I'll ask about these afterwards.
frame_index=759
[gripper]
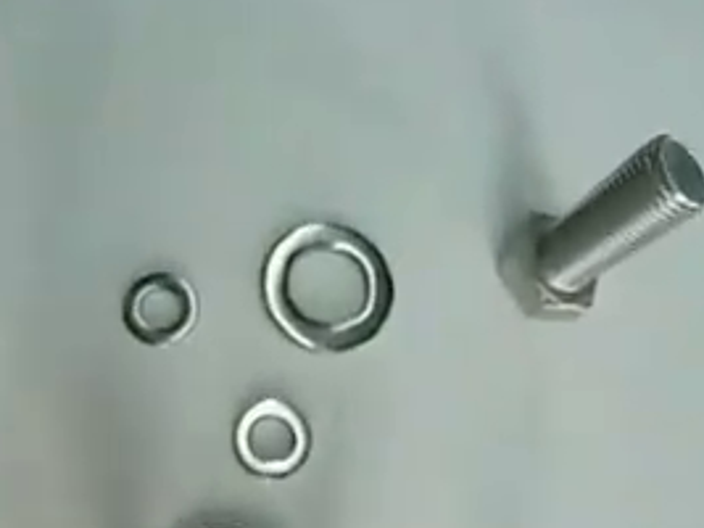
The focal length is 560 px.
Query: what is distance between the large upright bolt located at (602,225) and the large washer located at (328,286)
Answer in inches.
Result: 2.9 in
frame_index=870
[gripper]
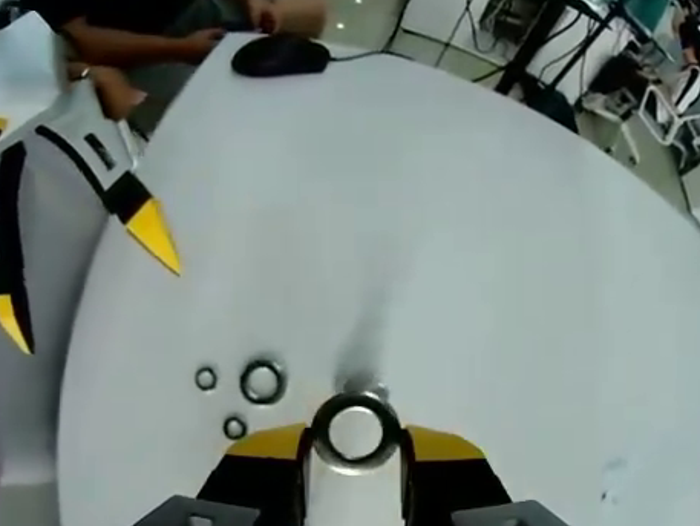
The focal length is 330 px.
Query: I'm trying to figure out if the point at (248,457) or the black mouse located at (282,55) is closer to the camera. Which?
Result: the point at (248,457)
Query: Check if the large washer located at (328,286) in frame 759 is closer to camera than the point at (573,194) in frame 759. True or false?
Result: true
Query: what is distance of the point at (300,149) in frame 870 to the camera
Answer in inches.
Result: 11.4 in
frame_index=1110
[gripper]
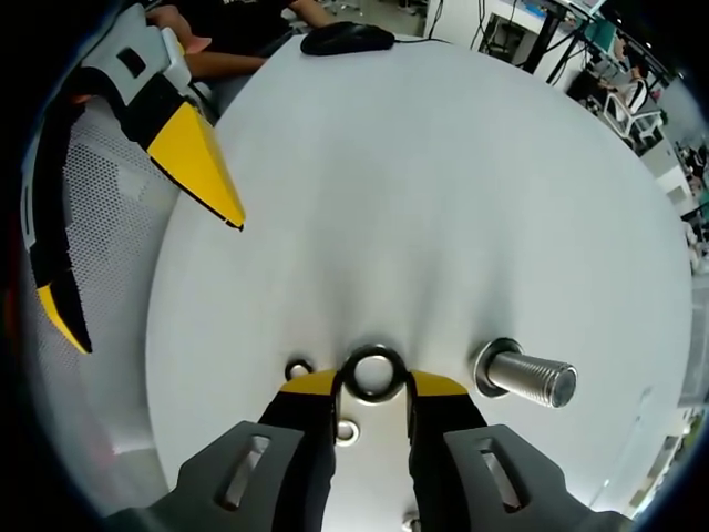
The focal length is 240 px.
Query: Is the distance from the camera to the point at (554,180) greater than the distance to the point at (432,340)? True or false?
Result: true
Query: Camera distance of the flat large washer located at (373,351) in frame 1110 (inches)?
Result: 4.8 in
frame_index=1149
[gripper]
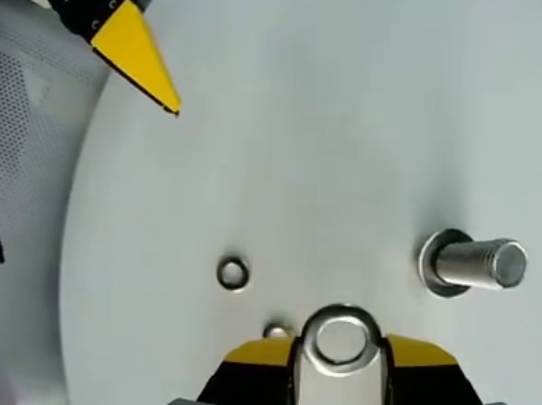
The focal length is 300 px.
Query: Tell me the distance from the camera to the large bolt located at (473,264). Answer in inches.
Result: 3.5 in
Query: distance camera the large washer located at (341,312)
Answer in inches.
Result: 4.6 in
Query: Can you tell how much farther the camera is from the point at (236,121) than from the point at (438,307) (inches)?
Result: 1.5 in
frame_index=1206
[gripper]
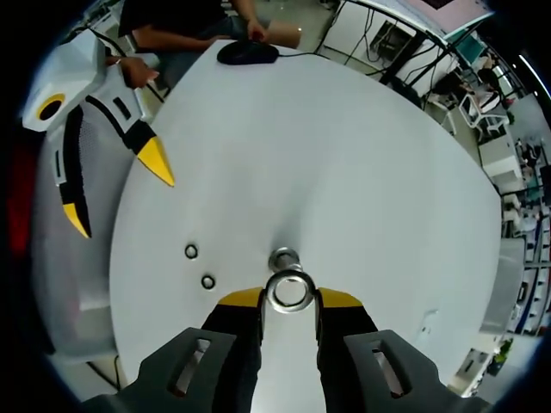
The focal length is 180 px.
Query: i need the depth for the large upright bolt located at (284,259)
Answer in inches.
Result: 7.4 in
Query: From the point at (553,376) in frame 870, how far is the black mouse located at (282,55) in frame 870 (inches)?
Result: 17.0 in
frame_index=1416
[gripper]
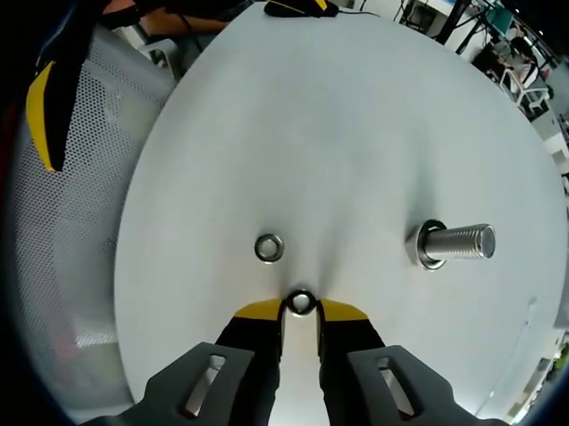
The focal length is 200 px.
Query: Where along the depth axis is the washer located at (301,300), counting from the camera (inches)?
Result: 4.7 in
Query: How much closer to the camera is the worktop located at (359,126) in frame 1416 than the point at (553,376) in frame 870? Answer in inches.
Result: 4.5 in
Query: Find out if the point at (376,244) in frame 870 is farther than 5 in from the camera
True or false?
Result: true
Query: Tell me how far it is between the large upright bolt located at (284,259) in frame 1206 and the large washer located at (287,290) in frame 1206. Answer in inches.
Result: 2.0 in
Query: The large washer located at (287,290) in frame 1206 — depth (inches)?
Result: 8.3 in
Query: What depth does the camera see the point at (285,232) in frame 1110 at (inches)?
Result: 5.4 in
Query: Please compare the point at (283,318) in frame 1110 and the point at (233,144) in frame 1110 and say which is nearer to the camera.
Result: the point at (283,318) in frame 1110
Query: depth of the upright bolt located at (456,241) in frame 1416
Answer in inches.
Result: 3.0 in
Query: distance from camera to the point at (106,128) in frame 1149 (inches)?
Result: 7.5 in
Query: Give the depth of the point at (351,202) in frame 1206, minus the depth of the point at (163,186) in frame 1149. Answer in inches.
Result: 2.4 in
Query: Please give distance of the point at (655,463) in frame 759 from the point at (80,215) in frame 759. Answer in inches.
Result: 7.6 in
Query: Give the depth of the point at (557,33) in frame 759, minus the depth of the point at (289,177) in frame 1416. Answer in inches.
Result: 3.5 in
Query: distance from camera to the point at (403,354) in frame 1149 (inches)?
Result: 3.1 in
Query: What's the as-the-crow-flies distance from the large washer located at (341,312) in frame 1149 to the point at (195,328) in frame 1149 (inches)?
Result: 3.4 in
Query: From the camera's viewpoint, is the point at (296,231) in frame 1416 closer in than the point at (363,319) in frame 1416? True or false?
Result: false
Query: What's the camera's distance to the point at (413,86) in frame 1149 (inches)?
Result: 6.2 in
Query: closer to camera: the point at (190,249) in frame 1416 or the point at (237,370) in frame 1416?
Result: the point at (237,370) in frame 1416
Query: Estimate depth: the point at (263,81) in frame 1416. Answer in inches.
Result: 6.0 in
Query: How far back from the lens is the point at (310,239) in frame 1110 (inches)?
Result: 5.4 in
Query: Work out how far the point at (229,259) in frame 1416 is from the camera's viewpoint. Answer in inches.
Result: 5.0 in
